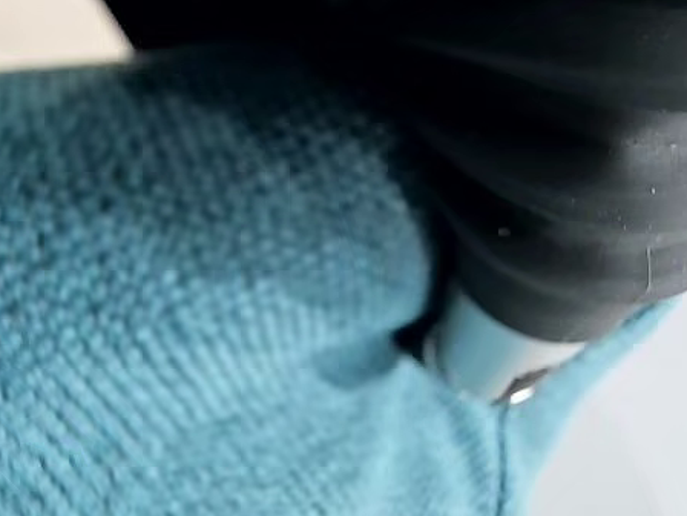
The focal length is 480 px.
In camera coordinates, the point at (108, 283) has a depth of six centimetres.
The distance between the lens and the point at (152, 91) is seven centimetres.
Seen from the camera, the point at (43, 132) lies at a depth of six centimetres.
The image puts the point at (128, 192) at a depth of six centimetres.
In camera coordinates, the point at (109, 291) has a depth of six centimetres.
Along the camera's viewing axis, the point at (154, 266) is six centimetres out.
